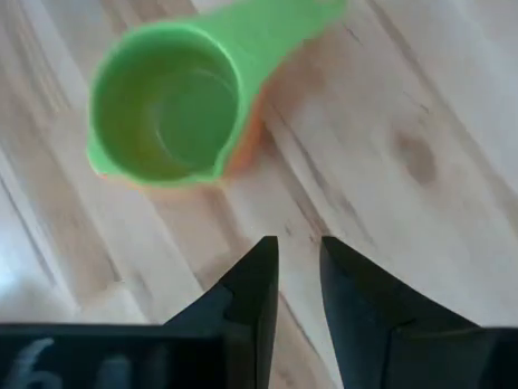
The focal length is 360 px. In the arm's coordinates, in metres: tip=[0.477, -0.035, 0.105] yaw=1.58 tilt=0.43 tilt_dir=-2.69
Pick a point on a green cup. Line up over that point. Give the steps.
Green cup: at (186, 68)
Spot straight below the gripper: (323, 229)
Error right in the image ≈ -0.074 m
Error up in the image ≈ 0.093 m
Image right, in the arm's axes = (cos(yaw), sin(yaw)) = (cos(1.58), sin(1.58)) = (-0.009, 1.000)
Image up, in the arm's axes = (-sin(yaw), cos(yaw)) = (-1.000, -0.009)
Move = error right × image right + error up × image up = -0.074 × (-0.009, 1.000) + 0.093 × (-1.000, -0.009) = (-0.092, -0.075) m
New position = tip + move = (0.477, -0.035) + (-0.092, -0.075) = (0.385, -0.110) m
Distance to move = √((-0.092)² + (-0.075)²) = 0.119 m
Lined up before the move (within 0.02 m)? 0.119 ≥ 0.02, so no
